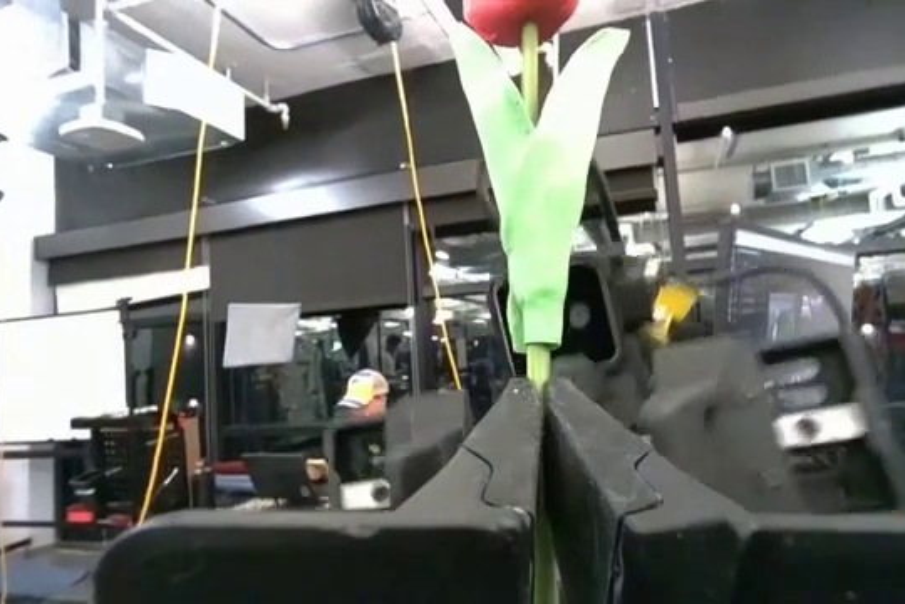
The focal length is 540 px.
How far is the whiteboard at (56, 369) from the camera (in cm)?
363.8
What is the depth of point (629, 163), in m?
3.008
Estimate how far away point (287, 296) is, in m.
3.557
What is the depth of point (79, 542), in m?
3.735
